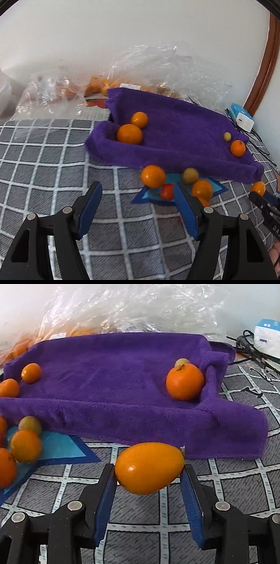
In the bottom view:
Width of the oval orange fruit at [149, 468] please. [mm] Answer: About 41 mm.
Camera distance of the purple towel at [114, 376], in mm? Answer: About 266 mm.
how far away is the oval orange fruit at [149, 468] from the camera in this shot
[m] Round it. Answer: About 0.10 m.
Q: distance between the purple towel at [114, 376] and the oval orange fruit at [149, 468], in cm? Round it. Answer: About 19 cm.
